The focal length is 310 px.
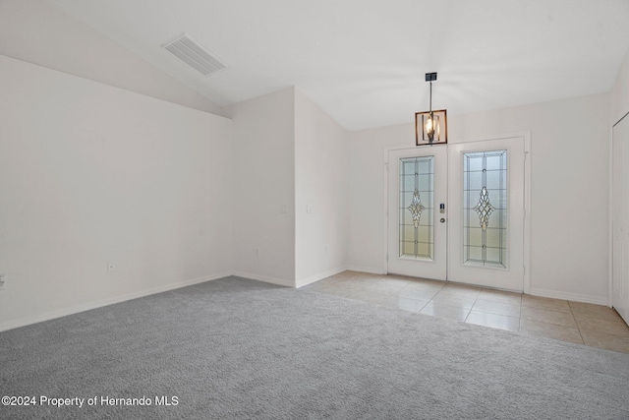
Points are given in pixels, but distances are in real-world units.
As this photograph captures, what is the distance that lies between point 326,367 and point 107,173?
11.4 ft

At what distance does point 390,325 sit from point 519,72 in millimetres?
3178

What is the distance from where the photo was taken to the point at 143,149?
13.8 feet

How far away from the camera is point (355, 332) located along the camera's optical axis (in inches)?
116

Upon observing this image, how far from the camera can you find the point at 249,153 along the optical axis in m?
5.12

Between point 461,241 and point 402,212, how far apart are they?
3.33ft

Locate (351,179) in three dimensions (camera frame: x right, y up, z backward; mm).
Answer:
(689, 569, -5793)

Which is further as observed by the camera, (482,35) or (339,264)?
(339,264)

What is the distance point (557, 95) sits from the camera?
3.90 meters

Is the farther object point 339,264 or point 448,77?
point 339,264

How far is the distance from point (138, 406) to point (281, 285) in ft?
9.21

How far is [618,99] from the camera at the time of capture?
337 centimetres

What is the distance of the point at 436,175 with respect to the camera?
4.90 metres

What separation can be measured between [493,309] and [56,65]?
5.93m

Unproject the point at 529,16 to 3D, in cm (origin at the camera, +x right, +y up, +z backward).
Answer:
(189, 171, -273)

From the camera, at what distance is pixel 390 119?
5.11 meters

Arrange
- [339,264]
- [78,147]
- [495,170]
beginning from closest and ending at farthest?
[78,147], [495,170], [339,264]

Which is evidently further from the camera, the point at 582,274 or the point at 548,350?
the point at 582,274

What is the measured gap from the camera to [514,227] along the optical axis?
4281mm

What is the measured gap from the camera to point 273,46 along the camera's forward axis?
3732 millimetres

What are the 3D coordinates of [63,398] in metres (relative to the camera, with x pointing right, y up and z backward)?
(-1.59, -1.19, -1.96)

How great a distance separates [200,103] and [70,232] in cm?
274

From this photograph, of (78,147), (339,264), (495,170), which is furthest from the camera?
(339,264)
